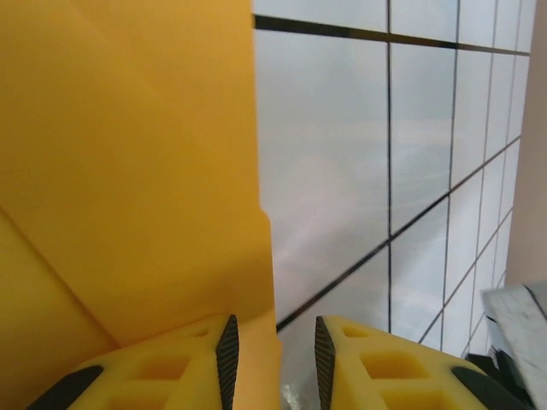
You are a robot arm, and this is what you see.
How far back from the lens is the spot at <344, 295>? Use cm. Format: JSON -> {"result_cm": 15.4}
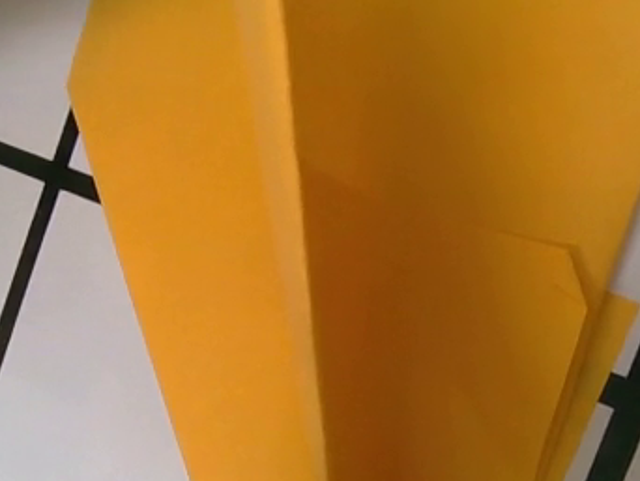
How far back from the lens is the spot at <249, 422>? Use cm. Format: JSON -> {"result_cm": 10.8}
